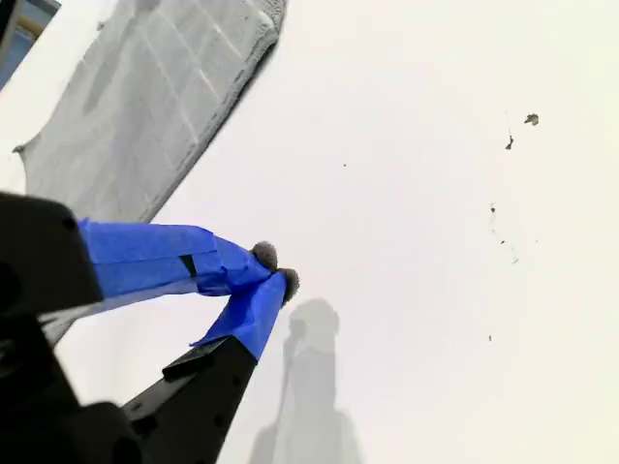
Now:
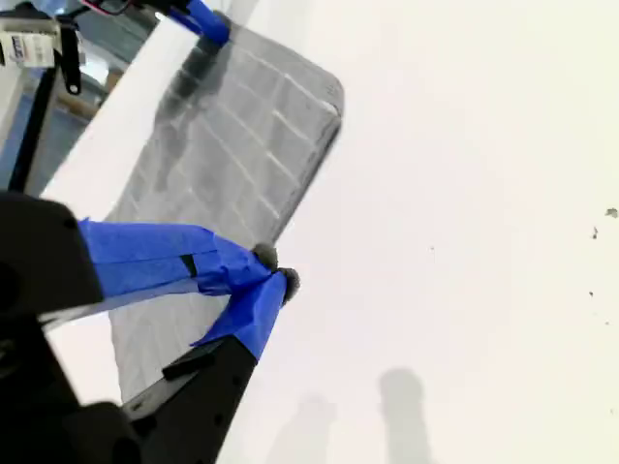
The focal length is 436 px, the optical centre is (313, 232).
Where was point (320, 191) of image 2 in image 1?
[244, 114]
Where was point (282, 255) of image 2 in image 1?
[196, 183]
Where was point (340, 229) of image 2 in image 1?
[256, 155]
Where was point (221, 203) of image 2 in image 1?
[144, 124]
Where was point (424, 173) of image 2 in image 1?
[350, 94]
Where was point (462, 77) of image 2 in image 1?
out of view
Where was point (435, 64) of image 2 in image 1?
out of view
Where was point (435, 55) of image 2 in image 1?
out of view
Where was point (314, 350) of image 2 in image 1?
hidden
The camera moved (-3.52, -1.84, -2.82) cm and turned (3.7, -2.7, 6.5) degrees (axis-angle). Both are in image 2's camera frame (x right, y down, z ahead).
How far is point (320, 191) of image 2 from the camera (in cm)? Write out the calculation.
In image 1: (244, 114)
Lens distortion: small
With the camera's turn undone = (244, 114) rotated by (-3.7, 2.7, -6.5) degrees = (255, 152)
Disparity in x = 255 − 320 = -65 px
Pixels from centre = 255 − 313 = -58 px
Depth = (focal length × move right − pixels from centre × move ahead) / disparity = (436 × (-3.52) − (-58) × (-2.82)) / (-65) = (-1534.72 − 163.56) / (-65) = -1698.28 / (-65) = 26.1 cm
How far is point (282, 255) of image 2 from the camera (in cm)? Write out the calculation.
In image 1: (196, 183)
Lens distortion: small
With the camera's turn undone = (196, 183) rotated by (-3.7, 2.7, -6.5) degrees = (215, 224)
Disparity in x = 215 − 282 = -67 px
Pixels from centre = 215 − 313 = -98 px
Depth = (focal length × move right − pixels from centre × move ahead) / disparity = (436 × (-3.52) − (-98) × (-2.82)) / (-67) = (-1534.72 − 276.36) / (-67) = -1811.08 / (-67) = 27.0 cm
